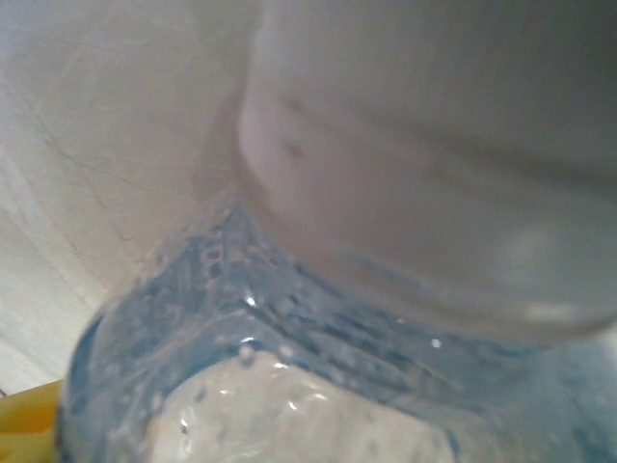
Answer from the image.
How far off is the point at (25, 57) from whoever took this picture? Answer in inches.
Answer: 2.7
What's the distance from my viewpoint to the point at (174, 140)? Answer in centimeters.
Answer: 7.2
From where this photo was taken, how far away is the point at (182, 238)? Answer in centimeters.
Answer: 8.8
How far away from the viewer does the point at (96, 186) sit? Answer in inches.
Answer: 3.3
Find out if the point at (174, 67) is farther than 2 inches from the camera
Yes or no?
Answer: Yes.
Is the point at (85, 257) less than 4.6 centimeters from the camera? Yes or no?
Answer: No.
